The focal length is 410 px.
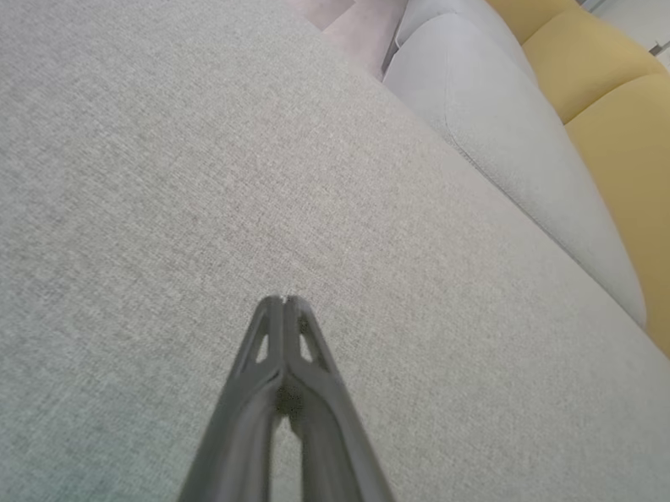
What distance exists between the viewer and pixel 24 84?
0.15 m

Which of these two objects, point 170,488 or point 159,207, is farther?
point 159,207

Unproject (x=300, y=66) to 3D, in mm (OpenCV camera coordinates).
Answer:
(-25, -134, 307)

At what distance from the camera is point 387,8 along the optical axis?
2535mm

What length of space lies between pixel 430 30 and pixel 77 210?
55.26 inches

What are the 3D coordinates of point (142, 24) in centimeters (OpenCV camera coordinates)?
(-10.4, -12.3, 21.7)

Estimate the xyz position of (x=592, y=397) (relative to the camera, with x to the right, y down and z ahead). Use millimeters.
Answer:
(176, 101, 298)

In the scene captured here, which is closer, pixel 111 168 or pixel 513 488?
pixel 111 168

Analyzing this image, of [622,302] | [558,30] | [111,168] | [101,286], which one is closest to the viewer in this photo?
[101,286]

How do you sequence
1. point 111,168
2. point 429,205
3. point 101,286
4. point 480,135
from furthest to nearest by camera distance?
point 480,135 > point 429,205 > point 111,168 > point 101,286

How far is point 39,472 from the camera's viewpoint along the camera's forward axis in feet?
0.33

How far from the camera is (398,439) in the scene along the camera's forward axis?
178 mm

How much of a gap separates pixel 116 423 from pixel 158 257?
0.199 feet

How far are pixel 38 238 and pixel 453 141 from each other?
61.3 cm

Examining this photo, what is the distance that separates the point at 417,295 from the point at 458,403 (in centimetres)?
5.9

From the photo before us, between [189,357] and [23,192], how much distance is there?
0.08 meters

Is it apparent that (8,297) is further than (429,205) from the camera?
No

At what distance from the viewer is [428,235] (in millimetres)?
275

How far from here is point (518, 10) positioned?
2.48 m

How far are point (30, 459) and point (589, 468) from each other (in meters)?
0.29

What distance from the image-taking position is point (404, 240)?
10.04 inches

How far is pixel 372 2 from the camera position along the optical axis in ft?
7.76

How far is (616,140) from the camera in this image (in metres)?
1.31
